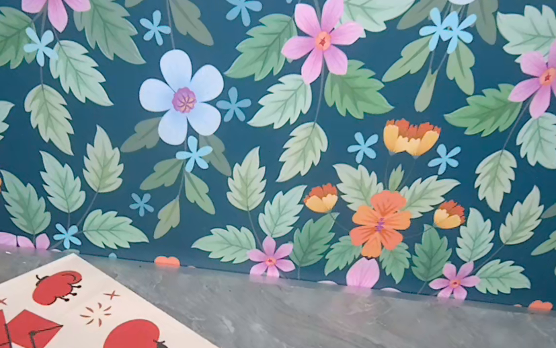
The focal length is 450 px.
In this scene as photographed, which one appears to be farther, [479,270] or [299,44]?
[479,270]

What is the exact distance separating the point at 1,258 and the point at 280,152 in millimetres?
332

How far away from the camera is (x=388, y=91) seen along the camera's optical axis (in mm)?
513

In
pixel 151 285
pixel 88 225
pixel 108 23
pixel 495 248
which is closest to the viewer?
pixel 108 23

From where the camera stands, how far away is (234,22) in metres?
0.47

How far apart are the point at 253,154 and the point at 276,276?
154 millimetres

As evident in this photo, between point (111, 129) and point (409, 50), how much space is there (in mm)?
316

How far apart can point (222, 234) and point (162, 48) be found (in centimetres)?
20.5

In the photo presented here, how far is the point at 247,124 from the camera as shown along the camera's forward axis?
50.6 centimetres

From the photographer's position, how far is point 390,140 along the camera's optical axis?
1.744ft

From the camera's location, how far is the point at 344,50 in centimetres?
49.3

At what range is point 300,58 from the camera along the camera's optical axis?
0.49 metres

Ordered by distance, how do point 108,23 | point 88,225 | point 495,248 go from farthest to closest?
point 495,248
point 88,225
point 108,23

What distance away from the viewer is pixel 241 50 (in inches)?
18.84

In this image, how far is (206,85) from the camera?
486 mm

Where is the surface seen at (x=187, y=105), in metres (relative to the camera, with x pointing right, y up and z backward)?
(-0.100, 0.065, -0.489)

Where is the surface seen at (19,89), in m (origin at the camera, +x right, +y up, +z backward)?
(-0.269, 0.081, -0.459)

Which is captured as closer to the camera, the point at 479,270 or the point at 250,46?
the point at 250,46

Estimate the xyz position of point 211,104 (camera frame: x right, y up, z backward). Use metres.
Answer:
(-0.074, 0.065, -0.493)

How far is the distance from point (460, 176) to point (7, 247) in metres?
0.54

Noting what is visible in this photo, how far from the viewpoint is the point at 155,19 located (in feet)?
1.50

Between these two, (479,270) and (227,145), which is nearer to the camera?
(227,145)

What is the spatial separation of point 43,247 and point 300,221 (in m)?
0.32
